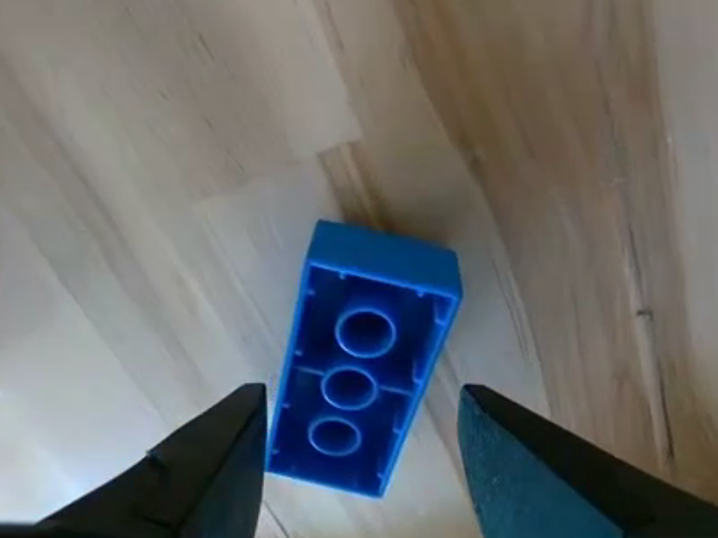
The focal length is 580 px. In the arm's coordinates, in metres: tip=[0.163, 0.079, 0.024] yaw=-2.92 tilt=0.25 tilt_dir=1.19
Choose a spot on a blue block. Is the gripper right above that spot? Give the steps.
Blue block: pixel (359, 358)
Going straight down, the gripper lands at: (379, 353)
Offset right in the image ≈ -0.005 m
Offset up in the image ≈ -0.002 m
Image right, in the arm's axes = (cos(yaw), sin(yaw)) = (cos(-2.92), sin(-2.92)) = (-0.976, -0.220)
Image up, in the arm's axes = (-sin(yaw), cos(yaw)) = (0.220, -0.976)
Move = offset right × image right + offset up × image up = -0.005 × (-0.976, -0.220) + (-0.002) × (0.220, -0.976) = (0.004, 0.003) m
New position = tip + move = (0.163, 0.079) + (0.004, 0.003) = (0.167, 0.082) m
Distance to move = √(0.004² + 0.003²) = 0.005 m
Lined up (within 0.02 m)? 0.005 < 0.02, so yes
